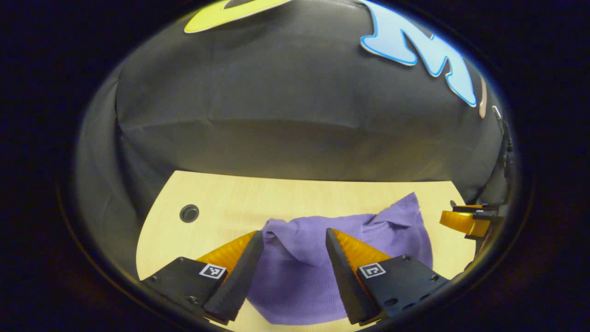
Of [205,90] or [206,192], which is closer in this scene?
[205,90]

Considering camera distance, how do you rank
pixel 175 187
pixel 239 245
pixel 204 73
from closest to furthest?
pixel 239 245, pixel 204 73, pixel 175 187

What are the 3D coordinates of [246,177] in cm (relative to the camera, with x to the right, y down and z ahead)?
(-13.0, 2.4, 37.4)

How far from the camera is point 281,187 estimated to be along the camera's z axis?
0.360 meters

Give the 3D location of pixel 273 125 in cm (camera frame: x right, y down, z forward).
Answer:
(-4.2, -9.5, 26.6)

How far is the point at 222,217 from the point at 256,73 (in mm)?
324

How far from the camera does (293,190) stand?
35.7 centimetres

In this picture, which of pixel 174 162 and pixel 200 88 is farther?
pixel 174 162

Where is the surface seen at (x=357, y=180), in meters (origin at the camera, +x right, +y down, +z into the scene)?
(0.174, 0.034, 0.389)

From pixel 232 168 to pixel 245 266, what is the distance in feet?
1.040

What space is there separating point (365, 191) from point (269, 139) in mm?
293

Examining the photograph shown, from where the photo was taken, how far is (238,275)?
0.210ft

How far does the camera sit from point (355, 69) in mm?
176

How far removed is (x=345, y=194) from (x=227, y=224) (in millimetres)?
293

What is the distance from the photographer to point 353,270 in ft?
0.228

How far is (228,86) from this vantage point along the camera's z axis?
0.672ft

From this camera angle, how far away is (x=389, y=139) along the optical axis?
27.9 cm

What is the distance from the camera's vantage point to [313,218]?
27.4cm

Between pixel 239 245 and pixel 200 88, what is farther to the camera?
pixel 200 88

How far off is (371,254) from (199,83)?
0.370 m

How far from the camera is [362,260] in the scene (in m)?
0.080

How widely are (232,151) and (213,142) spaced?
0.172ft

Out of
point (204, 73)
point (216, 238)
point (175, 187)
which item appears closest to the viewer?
point (204, 73)
